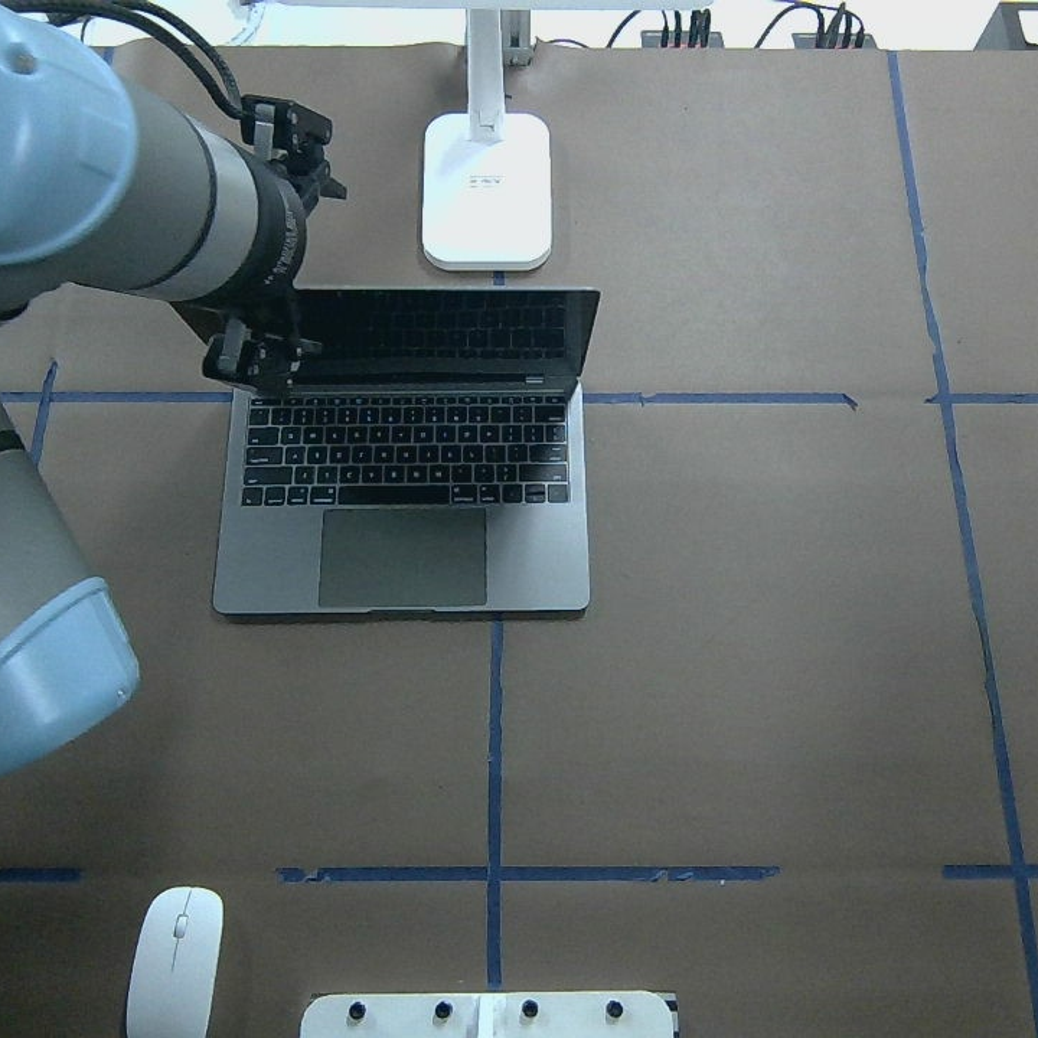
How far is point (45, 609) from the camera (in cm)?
35.1
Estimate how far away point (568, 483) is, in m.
0.862
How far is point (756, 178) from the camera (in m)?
0.986
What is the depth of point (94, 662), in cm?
36.2
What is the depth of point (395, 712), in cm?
79.9
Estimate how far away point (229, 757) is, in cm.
79.0
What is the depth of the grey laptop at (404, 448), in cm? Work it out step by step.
Opposite edges: (225, 448), (584, 448)
Physical size ≈ 31.0 cm
Size in pixels = 584 − 225 = 359 px
Focal length ≈ 1010 px
Distance = focal length × physical size / size in pixels = 1010 × 31.0 / 359 = 87.2 cm
